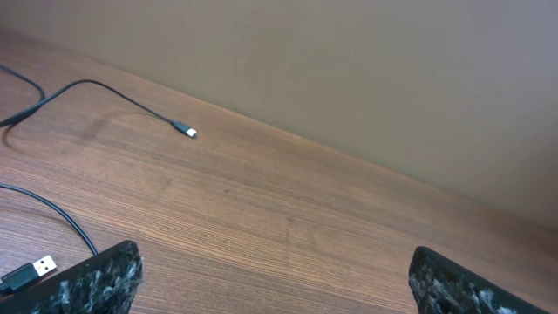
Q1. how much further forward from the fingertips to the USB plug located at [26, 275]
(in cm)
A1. Roughly 7.9 centimetres

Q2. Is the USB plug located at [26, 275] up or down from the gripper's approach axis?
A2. Down

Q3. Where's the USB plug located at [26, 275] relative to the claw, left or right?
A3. Left

